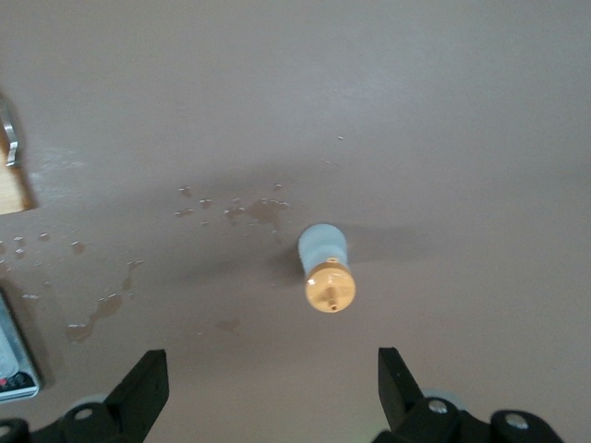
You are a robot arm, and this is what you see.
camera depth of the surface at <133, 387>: 119 millimetres.
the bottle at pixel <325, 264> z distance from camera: 394 millimetres.
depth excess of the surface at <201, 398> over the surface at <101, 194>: 87 millimetres.
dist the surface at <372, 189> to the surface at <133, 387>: 445 millimetres.
